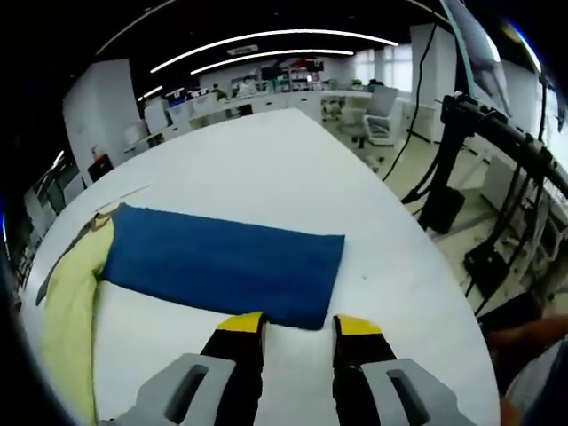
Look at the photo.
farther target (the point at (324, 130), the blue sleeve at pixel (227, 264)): point at (324, 130)
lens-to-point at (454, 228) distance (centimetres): 121.1
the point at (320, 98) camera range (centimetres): 180.7
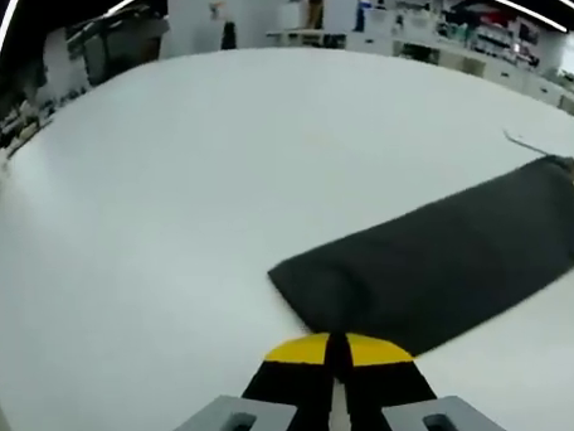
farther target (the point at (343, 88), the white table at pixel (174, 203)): point at (343, 88)
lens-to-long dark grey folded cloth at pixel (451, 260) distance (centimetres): 14.9
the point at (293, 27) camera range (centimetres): 194.1
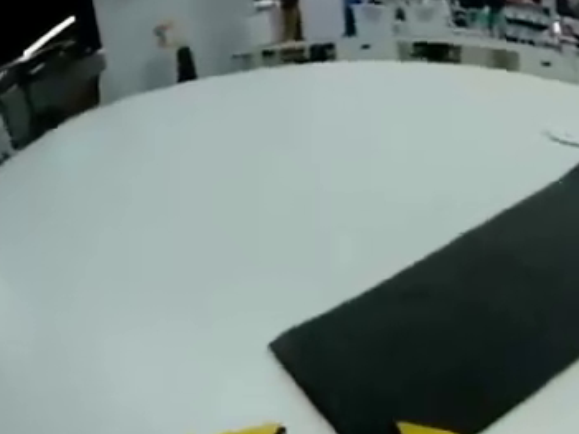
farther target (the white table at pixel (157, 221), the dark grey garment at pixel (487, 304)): white table
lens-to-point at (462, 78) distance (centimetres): 65.6
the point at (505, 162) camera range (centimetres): 28.8
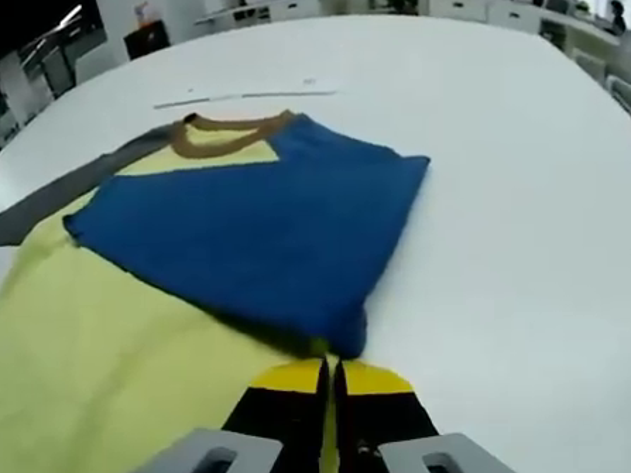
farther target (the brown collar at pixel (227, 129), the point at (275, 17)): point at (275, 17)
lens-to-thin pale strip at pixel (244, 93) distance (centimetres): 34.7
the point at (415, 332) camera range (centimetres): 12.8
